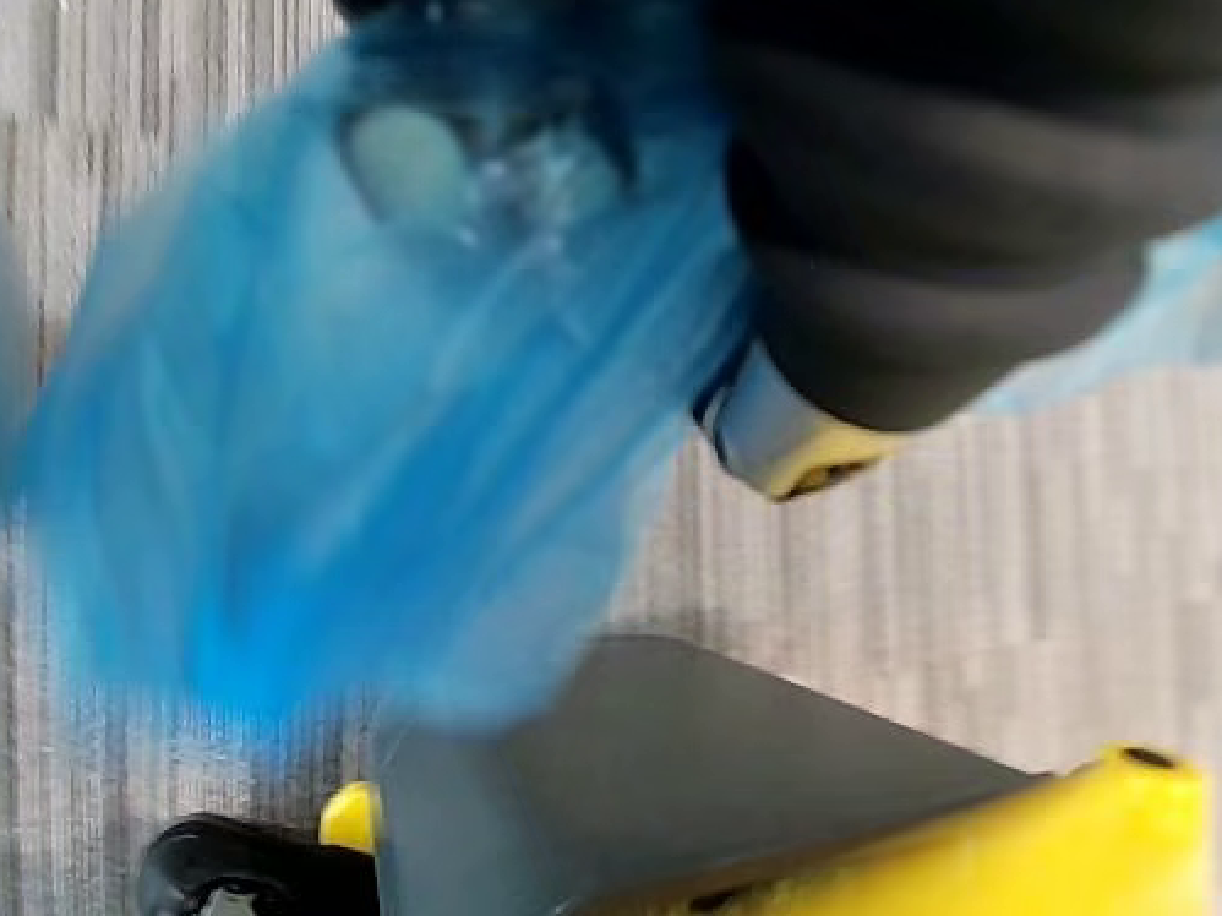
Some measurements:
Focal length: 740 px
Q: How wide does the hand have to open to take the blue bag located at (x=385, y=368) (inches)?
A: Around 3.3 inches, I'd say.
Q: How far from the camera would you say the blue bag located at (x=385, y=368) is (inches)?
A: Its depth is about 3.6 inches.
